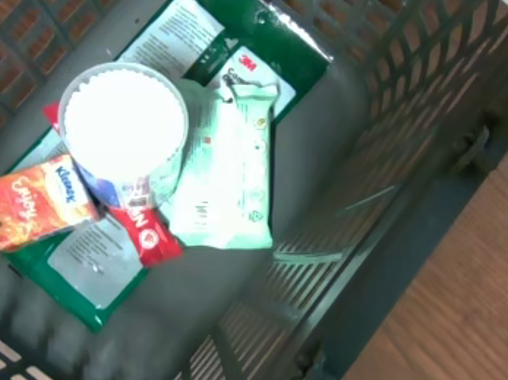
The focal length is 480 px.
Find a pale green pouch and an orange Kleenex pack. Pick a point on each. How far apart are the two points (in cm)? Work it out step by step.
Pale green pouch: at (217, 211), depth ≈ 38.1 cm
Orange Kleenex pack: at (35, 202), depth ≈ 34.9 cm
Difference in the image plane ≈ 13.1 cm
Depth difference = 38.1 - 34.9 = 3.2 cm
Straight-line distance = sqrt(difference in the image plane^2 + depth difference^2) = sqrt(13.1^2 + 3.2^2) = 13.5 cm
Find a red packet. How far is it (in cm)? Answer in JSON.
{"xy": [158, 247], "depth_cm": 37.6}
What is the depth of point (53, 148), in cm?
38.4
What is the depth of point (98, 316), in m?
0.38
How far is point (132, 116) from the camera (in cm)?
30.8
